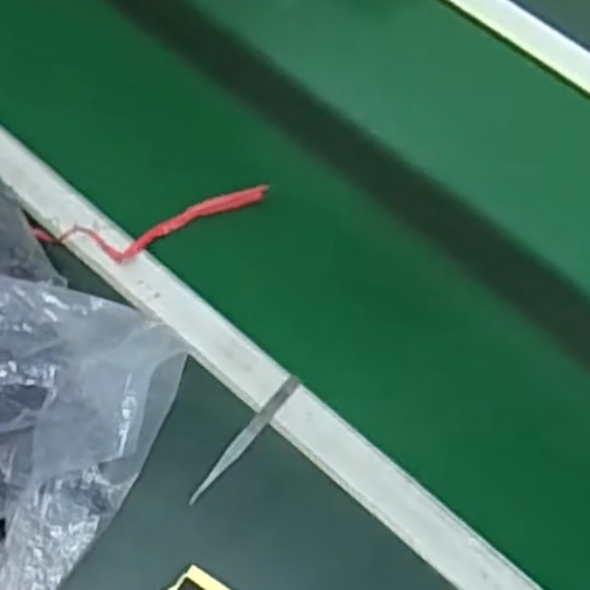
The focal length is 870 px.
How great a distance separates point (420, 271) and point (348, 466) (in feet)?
0.798

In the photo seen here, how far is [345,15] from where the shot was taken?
3.054ft

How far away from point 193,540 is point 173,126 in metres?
0.458

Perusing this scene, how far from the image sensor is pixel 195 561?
2.018 ft

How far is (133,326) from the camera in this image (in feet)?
1.810

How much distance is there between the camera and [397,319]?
0.855m

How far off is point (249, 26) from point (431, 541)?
0.584 metres

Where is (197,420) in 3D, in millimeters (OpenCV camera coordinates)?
(-77, 99, 668)

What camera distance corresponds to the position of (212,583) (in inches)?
23.99

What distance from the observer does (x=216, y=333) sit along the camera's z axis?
2.350ft

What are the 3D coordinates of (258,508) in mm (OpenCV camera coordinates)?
(-29, 159, 638)

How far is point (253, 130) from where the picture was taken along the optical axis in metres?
0.908

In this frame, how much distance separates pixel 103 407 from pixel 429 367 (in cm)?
39.8

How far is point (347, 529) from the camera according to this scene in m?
0.629

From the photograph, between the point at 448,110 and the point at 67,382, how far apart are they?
527 mm

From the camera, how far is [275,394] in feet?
2.247

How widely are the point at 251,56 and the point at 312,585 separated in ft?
1.484

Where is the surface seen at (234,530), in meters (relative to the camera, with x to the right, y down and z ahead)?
(-0.045, 0.173, 0.629)
